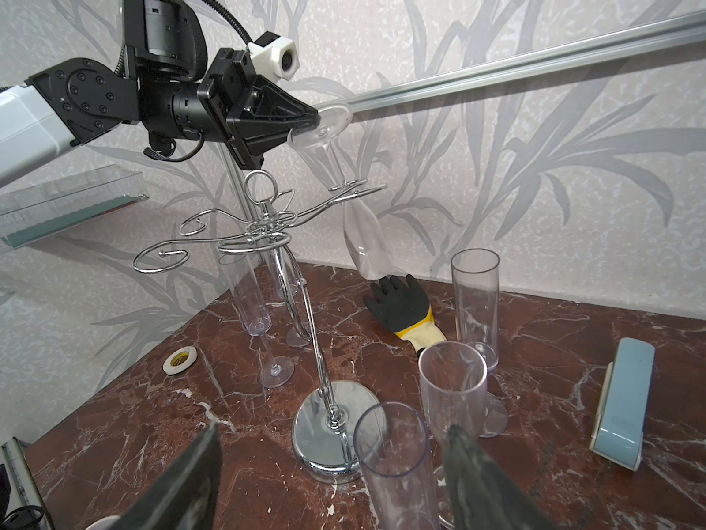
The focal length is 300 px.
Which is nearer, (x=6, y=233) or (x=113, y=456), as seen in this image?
(x=113, y=456)

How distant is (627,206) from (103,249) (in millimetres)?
1044

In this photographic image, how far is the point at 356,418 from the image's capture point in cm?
44.6

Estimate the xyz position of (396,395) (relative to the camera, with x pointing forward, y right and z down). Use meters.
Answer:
(0.490, 0.067, 0.199)

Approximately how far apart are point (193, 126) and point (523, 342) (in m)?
0.58

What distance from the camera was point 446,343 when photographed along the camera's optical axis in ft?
0.92

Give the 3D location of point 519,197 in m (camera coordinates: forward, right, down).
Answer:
(0.594, 0.312, -0.119)

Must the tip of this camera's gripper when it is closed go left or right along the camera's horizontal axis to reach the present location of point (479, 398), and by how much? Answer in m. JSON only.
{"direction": "right", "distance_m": 0.109}

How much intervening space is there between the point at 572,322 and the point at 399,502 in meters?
0.51

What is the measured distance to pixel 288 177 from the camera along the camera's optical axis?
0.85m

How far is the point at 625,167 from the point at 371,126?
439 mm

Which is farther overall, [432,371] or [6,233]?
[6,233]

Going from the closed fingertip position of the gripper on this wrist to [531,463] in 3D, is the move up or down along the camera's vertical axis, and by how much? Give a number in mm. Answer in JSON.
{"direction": "down", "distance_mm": 176}

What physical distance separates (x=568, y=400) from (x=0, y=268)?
39.23 inches

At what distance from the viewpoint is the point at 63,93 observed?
255 mm

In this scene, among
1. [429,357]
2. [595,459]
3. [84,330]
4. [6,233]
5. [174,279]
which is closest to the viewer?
[429,357]

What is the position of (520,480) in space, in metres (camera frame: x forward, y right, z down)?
(0.369, 0.197, 0.239)

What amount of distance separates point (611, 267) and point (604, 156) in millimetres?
191

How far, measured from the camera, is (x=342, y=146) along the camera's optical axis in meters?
0.72

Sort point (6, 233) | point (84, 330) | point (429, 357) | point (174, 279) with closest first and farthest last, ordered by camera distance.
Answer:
point (429, 357), point (6, 233), point (84, 330), point (174, 279)

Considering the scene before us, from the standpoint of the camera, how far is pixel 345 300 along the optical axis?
0.73m

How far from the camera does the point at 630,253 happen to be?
55.3 centimetres

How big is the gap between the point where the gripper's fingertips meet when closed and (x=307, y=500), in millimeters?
377

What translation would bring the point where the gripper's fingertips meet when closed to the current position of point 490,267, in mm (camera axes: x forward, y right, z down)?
(233, 152, -48)

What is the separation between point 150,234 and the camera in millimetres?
739

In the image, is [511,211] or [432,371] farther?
[511,211]

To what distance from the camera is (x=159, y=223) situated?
0.76 meters
